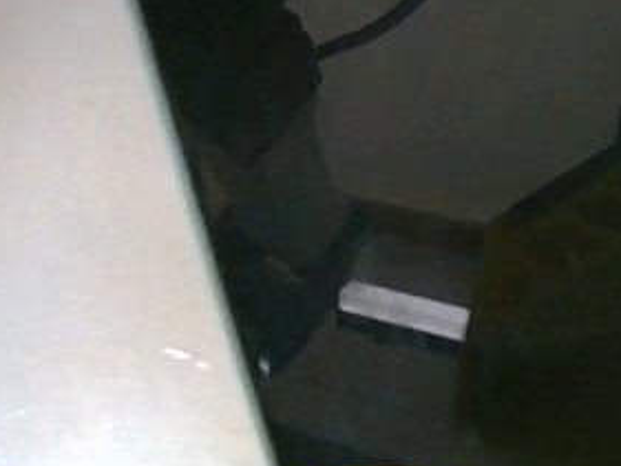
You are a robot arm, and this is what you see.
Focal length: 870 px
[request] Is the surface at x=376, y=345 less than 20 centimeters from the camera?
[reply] Yes.
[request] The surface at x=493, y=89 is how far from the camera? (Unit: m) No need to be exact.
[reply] Roughly 0.09 meters.
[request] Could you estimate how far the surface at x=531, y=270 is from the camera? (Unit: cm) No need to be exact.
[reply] Roughly 10 centimeters.
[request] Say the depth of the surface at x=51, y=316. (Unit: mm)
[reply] Roughly 148 millimeters.
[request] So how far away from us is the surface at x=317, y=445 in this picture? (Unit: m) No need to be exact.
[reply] Roughly 0.12 meters.
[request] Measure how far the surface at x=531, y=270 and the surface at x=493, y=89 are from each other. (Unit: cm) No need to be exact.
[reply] Roughly 2 centimeters.
